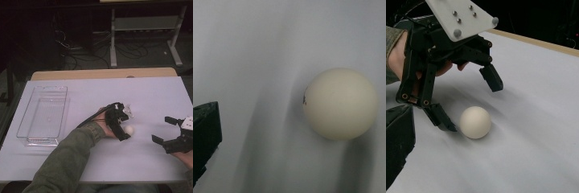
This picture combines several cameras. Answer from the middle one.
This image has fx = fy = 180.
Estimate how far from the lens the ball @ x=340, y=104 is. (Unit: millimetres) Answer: 85 millimetres.
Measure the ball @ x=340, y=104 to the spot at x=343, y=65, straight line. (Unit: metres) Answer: 0.055 metres.
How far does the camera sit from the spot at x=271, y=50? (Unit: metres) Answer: 0.139 metres.
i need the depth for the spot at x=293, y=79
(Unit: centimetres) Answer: 13.1 centimetres.
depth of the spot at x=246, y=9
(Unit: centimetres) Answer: 15.1 centimetres.
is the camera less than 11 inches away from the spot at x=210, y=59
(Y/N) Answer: Y.
